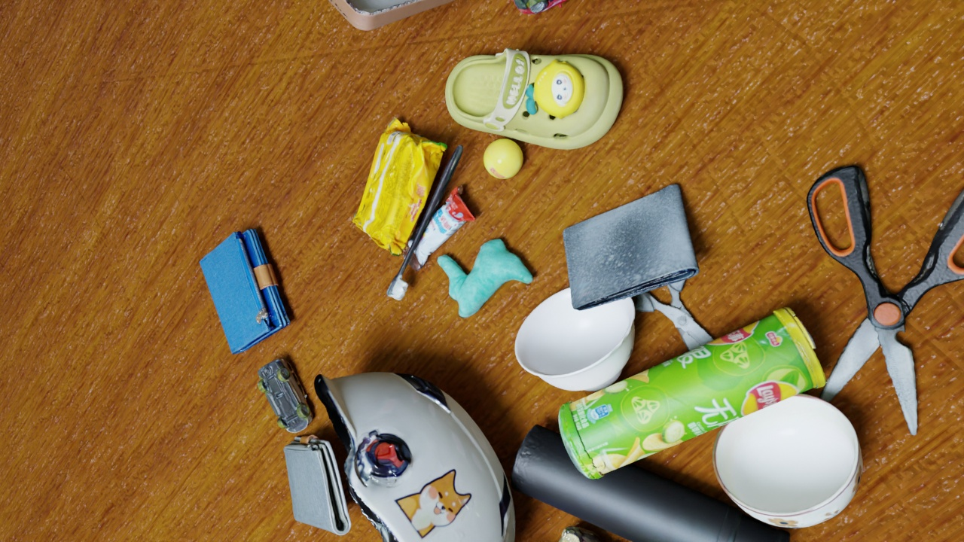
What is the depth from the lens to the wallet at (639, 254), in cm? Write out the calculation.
Edge pixels: (567, 266), (689, 228)
True size across the line of sight ~ 11.8 cm
Size in the image = sqrt((689 - 567)**2 + (266 - 228)**2) = 128 px
Focal length ~ 690 px
Distance from the camera = focal length * true size / size in the image = 690 * 11.8 / 128 = 63.6 cm
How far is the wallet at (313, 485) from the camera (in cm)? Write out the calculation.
Edge pixels: (311, 435), (332, 533)
True size across the line of sight ~ 11.5 cm
Size in the image = sqrt((332 - 311)**2 + (533 - 435)**2) = 100 px
Distance from the camera = focal length * true size / size in the image = 690 * 11.5 / 100 = 79.3 cm
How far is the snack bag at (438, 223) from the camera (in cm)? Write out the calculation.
Edge pixels: (409, 263), (468, 208)
True size across the line of sight ~ 8.7 cm
Size in the image = sqrt((468 - 409)**2 + (263 - 208)**2) = 81 px
Distance from the camera = focal length * true size / size in the image = 690 * 8.7 / 81 = 74.1 cm
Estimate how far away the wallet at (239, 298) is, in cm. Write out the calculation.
Edge pixels: (226, 238), (262, 341)
True size across the line of sight ~ 13.6 cm
Size in the image = sqrt((262 - 226)**2 + (341 - 238)**2) = 109 px
Distance from the camera = focal length * true size / size in the image = 690 * 13.6 / 109 = 86.1 cm
